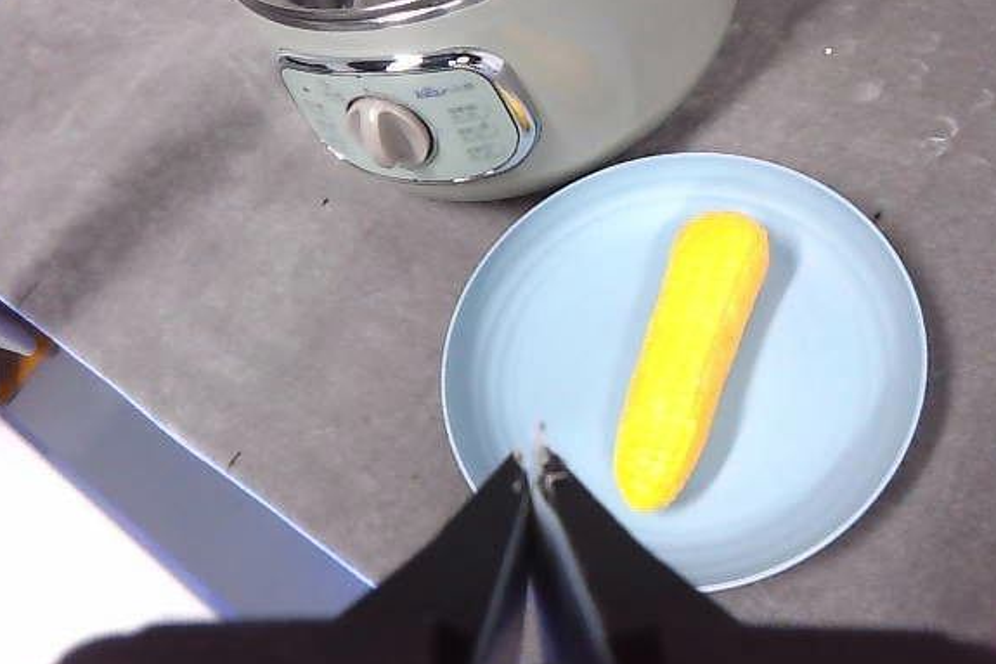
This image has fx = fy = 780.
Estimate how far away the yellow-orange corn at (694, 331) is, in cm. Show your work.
True span ≈ 12.9 cm
Edges: (635, 509), (733, 214)
Span in the image = √((733 − 635)² + (509 − 214)²) = 311 px
Depth = focal length × true span / span in the image = 780 × 12.9 / 311 = 32.4 cm
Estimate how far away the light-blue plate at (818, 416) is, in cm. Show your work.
True span ≈ 19.8 cm
Edges: (482, 262), (905, 449)
Span in the image = √((905 − 482)² + (449 − 262)²) = 462 px
Depth = focal length × true span / span in the image = 780 × 19.8 / 462 = 33.4 cm
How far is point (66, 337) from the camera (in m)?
0.472
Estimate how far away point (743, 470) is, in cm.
31.5
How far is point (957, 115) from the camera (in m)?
0.367
